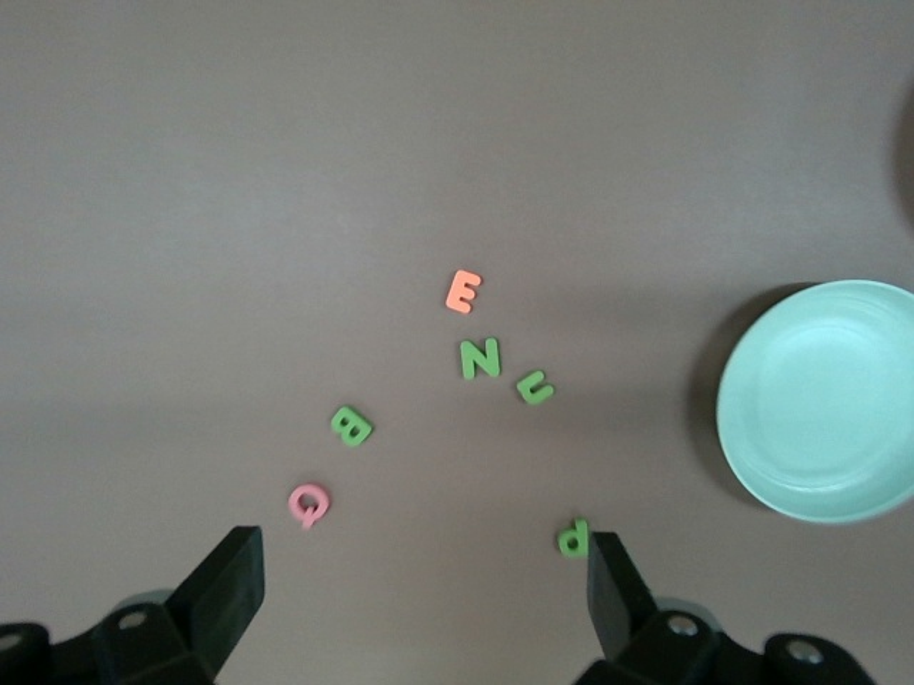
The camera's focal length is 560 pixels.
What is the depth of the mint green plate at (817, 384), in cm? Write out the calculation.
Actual size ≈ 19.4 cm
Edges: (815, 286), (815, 521)
Size in the image = 521 − 286 = 235 px
Depth = focal length × actual size ÷ size in the image = 560 × 19.4 ÷ 235 = 46.2 cm
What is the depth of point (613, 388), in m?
0.462
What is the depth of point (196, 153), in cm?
43.1
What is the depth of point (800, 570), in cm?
48.8
